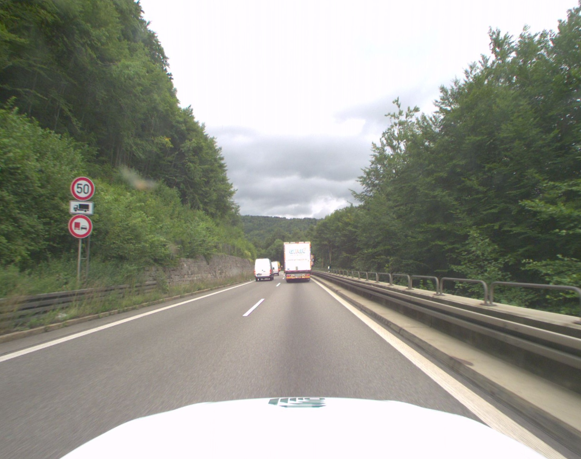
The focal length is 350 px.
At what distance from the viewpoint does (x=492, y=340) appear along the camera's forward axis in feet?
16.8

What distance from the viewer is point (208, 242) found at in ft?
101

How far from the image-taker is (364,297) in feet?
48.9

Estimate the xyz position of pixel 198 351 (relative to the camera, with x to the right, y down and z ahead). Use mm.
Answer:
(-1693, 2209, 6168)

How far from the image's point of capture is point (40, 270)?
10797 mm

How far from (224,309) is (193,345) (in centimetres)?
567

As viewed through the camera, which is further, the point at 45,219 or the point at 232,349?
the point at 45,219

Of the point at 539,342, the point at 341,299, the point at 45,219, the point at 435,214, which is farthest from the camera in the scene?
the point at 435,214

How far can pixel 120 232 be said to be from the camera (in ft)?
48.4

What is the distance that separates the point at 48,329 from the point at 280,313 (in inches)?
248

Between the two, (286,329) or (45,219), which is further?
(45,219)

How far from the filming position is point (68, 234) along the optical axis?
40.2ft

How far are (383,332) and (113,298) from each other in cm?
908

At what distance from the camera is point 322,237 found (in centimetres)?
6654

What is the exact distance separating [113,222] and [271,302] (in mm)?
7119

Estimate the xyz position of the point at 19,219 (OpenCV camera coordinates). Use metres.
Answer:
(-8.05, -0.27, 10.44)

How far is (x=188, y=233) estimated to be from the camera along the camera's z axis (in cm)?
2697

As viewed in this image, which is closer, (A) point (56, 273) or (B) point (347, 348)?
(B) point (347, 348)

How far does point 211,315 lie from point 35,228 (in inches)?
233

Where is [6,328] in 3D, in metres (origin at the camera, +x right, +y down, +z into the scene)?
(-6.45, 2.23, 7.73)

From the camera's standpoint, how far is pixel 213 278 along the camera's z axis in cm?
3022

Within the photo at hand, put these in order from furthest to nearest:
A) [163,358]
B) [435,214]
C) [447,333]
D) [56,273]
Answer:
[435,214], [56,273], [447,333], [163,358]

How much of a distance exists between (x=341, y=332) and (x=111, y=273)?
1023 cm
